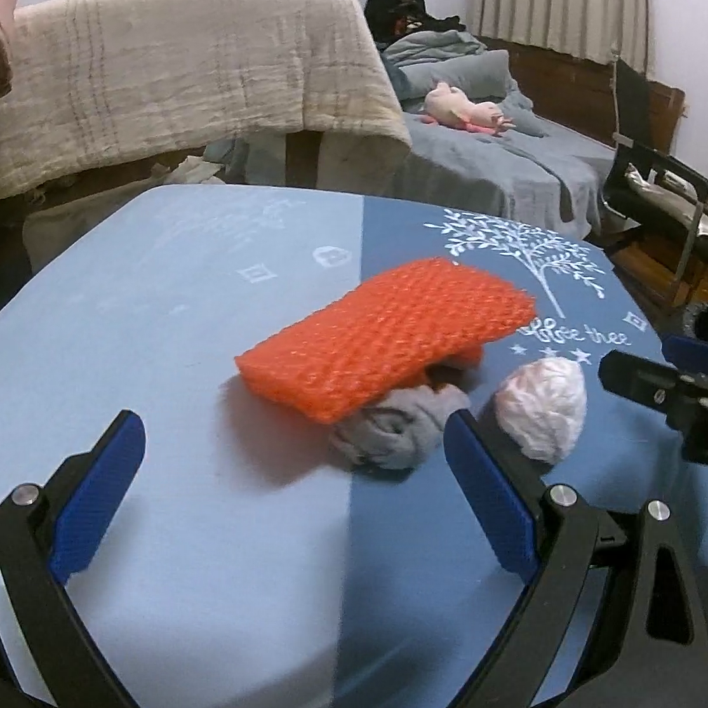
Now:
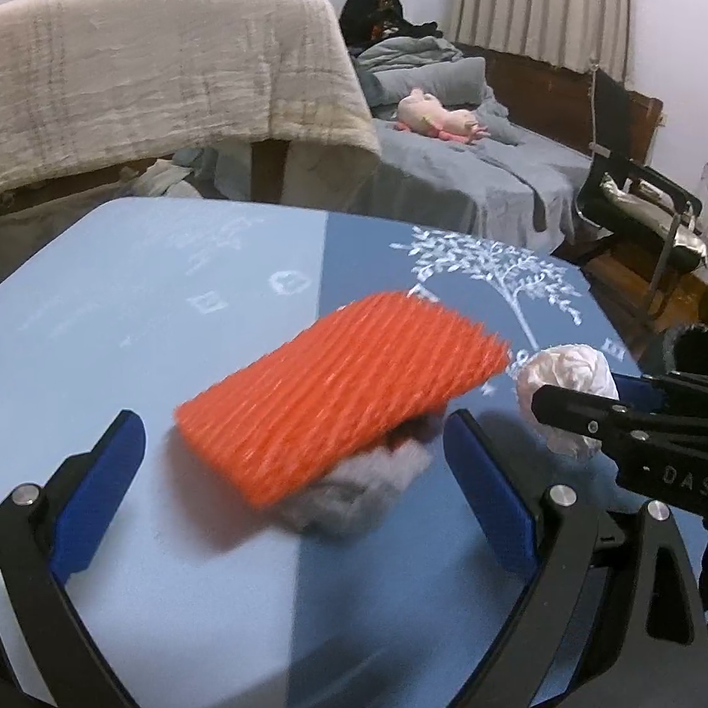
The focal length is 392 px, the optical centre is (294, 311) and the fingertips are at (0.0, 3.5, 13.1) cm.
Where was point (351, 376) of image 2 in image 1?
[398, 318]
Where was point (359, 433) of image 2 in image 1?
[409, 361]
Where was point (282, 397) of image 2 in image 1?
[338, 335]
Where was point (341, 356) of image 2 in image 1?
[387, 305]
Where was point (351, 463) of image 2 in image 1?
[400, 394]
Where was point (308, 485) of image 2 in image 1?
[365, 408]
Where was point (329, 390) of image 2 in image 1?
[379, 327]
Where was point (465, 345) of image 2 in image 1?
[497, 297]
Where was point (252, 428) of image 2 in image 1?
[314, 358]
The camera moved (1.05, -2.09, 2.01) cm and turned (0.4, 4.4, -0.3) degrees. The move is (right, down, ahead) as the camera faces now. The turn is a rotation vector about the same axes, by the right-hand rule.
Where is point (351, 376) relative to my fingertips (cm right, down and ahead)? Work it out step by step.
Match in image 1: (398, 318)
Lens distortion: small
Without the rotation = (398, 318) rotated by (-0.4, -4.4, 0.3) degrees = (366, 321)
Disparity in y = 321 - 376 = -55 px
Pixels from centre = 321 - 311 = 10 px
Depth = (focal length · move down - pixels from centre · move ahead) / disparity = (392 · (-2.09) - 10 · 2.01) / (-55) = (-819.28 - 20.1) / (-55) = -839.38 / (-55) = 15.3 cm
Right of the camera = (x - centre x) · depth / focal length = (351 - 294) · 15.3 / 392 = 2.2 cm
Down from the camera = (y - centre y) · depth / focal length = (376 - 311) · 15.3 / 392 = 2.5 cm
From the fingertips = (right, down, depth) - fingertips = (2.2, 2.5, 15.3) - (0.0, 3.5, 13.1) = (2.2, -1.0, 2.2) cm
Between the fingers? no
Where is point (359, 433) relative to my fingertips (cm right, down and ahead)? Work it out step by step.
Match in image 1: (409, 361)
Lens distortion: small
Without the rotation = (409, 361) rotated by (-0.4, -4.4, 0.3) degrees = (377, 363)
Disparity in y = 363 - 433 = -70 px
Pixels from centre = 363 - 311 = 52 px
Depth = (focal length · move down - pixels from centre · move ahead) / disparity = (392 · (-2.09) - 52 · 2.01) / (-70) = (-819.28 - 104.52) / (-70) = -923.8 / (-70) = 13.2 cm
Right of the camera ≈ 2.3 cm
Down from the camera ≈ 4.3 cm
From the fingertips = (right, down, depth) - fingertips = (2.3, 4.3, 13.2) - (0.0, 3.5, 13.1) = (2.3, 0.8, 0.1) cm
Between the fingers? maybe
